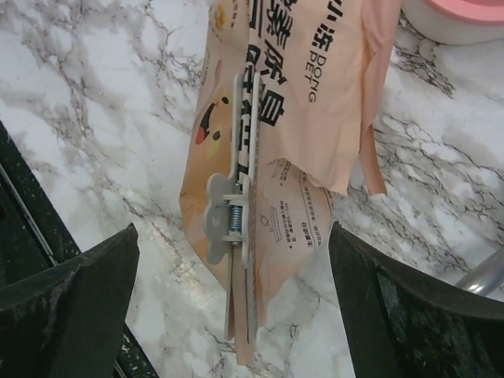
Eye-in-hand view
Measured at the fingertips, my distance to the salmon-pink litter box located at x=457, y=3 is 0.264 m.
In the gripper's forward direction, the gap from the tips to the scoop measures 0.044 m.
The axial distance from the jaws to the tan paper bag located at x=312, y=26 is 0.145 m.
